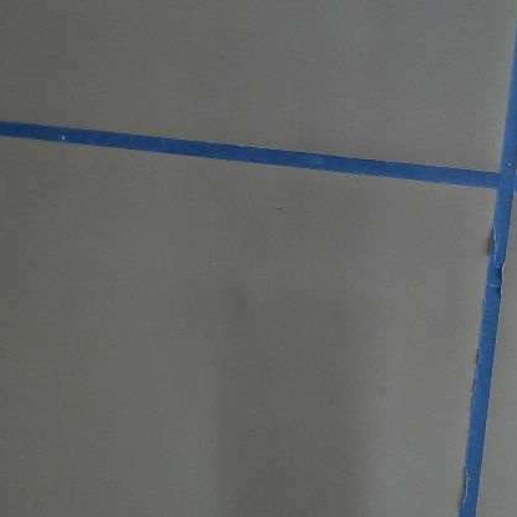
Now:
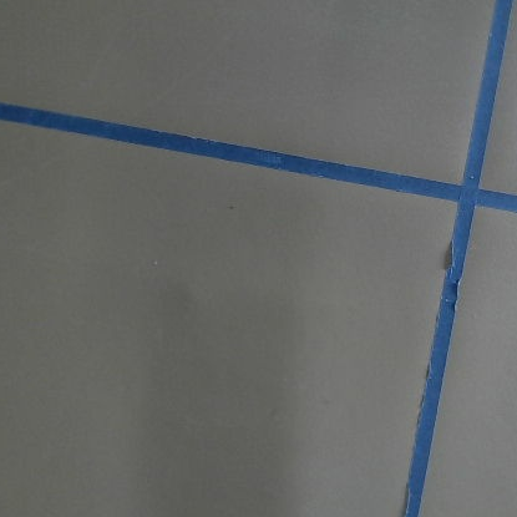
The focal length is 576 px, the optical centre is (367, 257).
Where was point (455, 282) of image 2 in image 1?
[499, 267]
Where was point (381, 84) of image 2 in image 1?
[415, 81]
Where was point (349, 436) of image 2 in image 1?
[404, 422]
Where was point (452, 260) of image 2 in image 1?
[495, 246]
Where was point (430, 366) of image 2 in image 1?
[479, 351]
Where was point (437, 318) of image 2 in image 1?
[484, 303]
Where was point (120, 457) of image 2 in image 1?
[190, 450]
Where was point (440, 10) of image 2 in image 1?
[467, 6]
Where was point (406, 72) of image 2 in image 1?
[439, 68]
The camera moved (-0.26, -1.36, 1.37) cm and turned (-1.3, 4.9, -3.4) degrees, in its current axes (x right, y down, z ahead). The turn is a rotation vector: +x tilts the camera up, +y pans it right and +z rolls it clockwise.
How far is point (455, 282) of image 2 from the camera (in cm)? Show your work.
Match in image 1: (499, 267)
Lens distortion: small
Corrected for the turn = (499, 267) rotated by (1.3, -4.9, 3.4) degrees = (448, 260)
Disparity in y = 260 - 282 = -22 px
Pixels from centre = 260 - 257 = 3 px
Depth = (focal length * move down - pixels from centre * move ahead) / disparity = (576 * (-1.36) - 3 * 1.37) / (-22) = (-783.36 - 4.11) / (-22) = -787.47 / (-22) = 35.8 cm
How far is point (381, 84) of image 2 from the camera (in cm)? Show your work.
Match in image 1: (415, 81)
Lens distortion: small
Corrected for the turn = (415, 81) rotated by (1.3, -4.9, 3.4) degrees = (377, 69)
Disparity in y = 69 - 84 = -15 px
Pixels from centre = 69 - 257 = -188 px
Depth = (focal length * move down - pixels from centre * move ahead) / disparity = (576 * (-1.36) - (-188) * 1.37) / (-15) = (-783.36 - (-257.56)) / (-15) = -525.8 / (-15) = 35.1 cm
